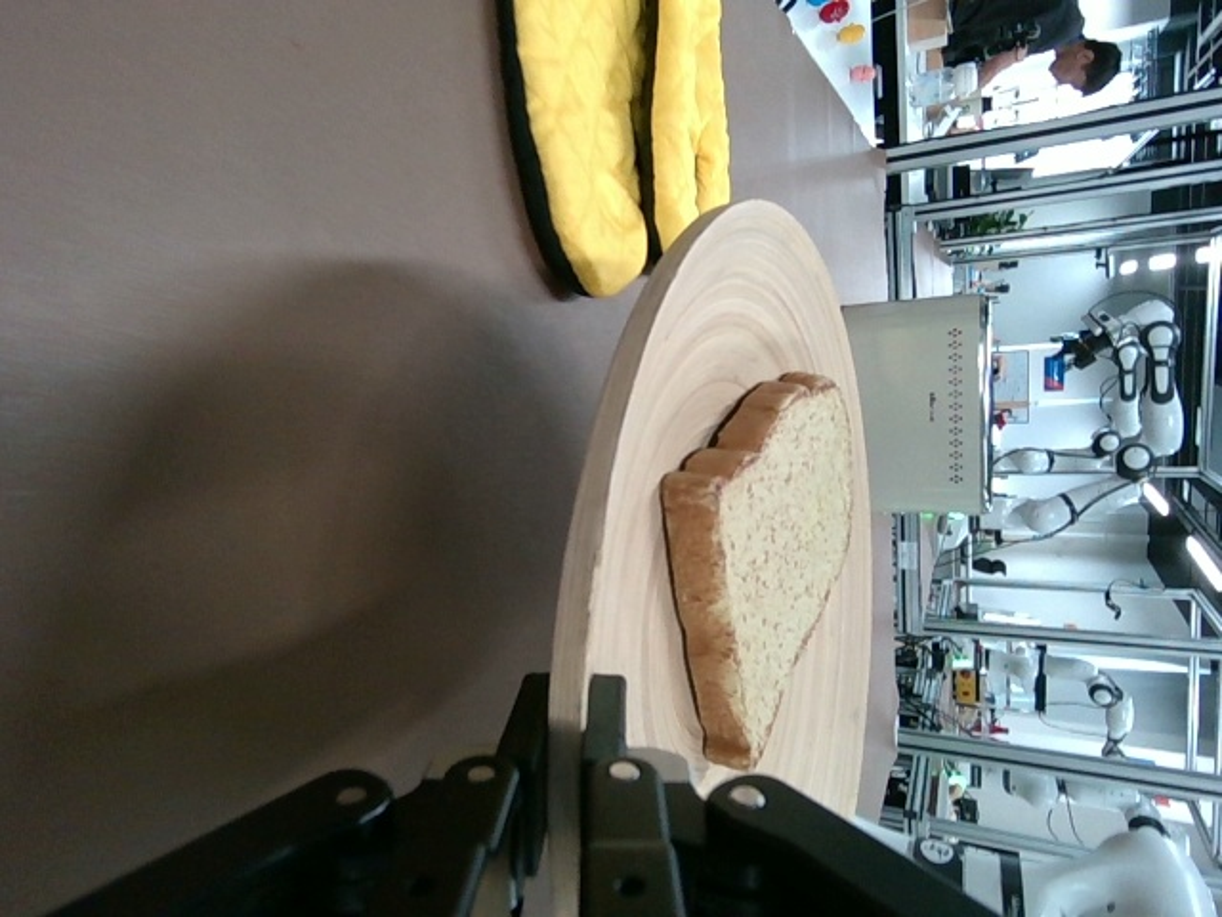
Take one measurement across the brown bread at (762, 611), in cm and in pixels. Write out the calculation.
Physical span ≈ 11.4 cm
Endpoints: (750, 389), (769, 736)
Span in the image = √((769 − 750)² + (736 − 389)²) = 348 px
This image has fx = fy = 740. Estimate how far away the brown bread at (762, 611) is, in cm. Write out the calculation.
Distance from the camera = focal length × physical span / span in the image = 740 × 11.4 / 348 = 24.2 cm
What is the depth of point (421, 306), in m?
0.254
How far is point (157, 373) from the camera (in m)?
0.172
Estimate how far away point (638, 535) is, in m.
0.191
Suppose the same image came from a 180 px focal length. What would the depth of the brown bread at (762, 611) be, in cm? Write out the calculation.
Distance from the camera = focal length × physical span / span in the image = 180 × 11.4 / 348 = 5.9 cm
